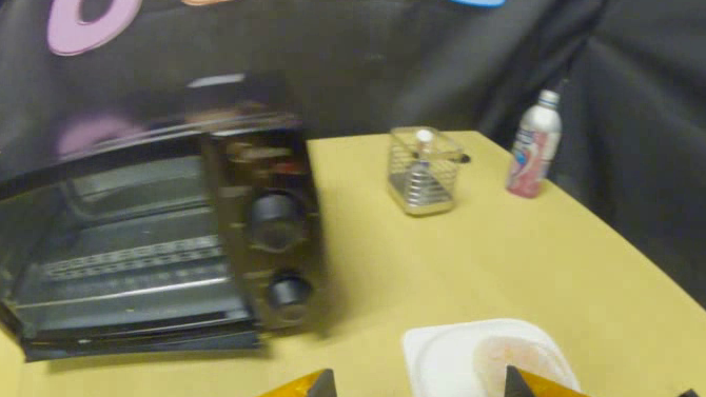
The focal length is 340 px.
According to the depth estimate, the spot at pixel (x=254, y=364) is 0.234m from the camera.
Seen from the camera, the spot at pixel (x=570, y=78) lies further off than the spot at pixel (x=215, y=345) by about 0.506m.
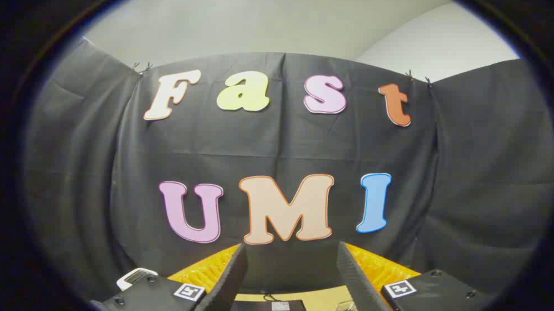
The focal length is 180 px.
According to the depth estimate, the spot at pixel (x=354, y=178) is 0.668m from the camera.
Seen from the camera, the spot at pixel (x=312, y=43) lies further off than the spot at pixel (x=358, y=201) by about 1.242m.
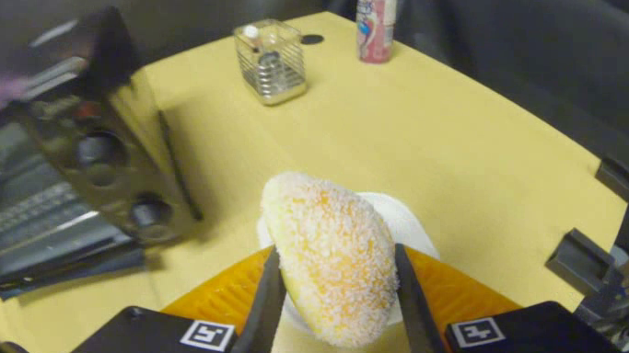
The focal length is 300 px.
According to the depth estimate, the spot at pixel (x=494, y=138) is 0.316m from the camera.
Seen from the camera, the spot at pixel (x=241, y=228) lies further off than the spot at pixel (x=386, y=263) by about 0.146m.
